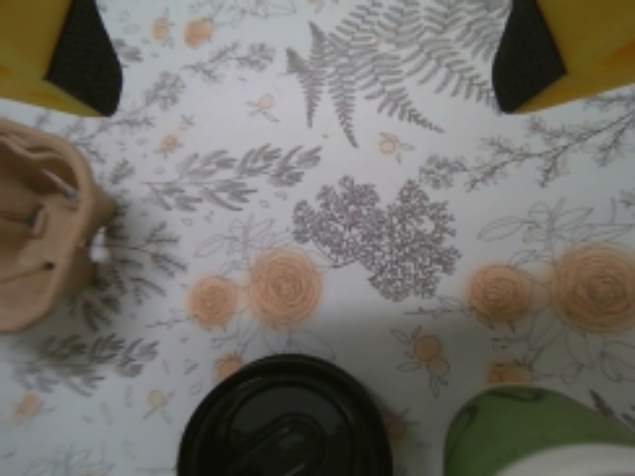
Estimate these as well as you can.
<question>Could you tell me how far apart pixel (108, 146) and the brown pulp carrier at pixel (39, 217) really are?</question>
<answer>6.4 cm.</answer>
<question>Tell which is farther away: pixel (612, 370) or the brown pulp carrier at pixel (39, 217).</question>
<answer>The brown pulp carrier at pixel (39, 217).</answer>
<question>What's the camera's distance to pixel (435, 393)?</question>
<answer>18.3 cm.</answer>
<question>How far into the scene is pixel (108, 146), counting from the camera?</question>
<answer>24.0 cm.</answer>
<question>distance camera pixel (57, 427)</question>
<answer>23.1 cm.</answer>
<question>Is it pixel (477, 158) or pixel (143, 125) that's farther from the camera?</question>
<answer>Pixel (143, 125).</answer>
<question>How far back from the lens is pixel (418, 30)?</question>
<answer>20.1 cm.</answer>
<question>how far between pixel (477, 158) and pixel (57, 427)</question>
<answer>28.4 cm.</answer>
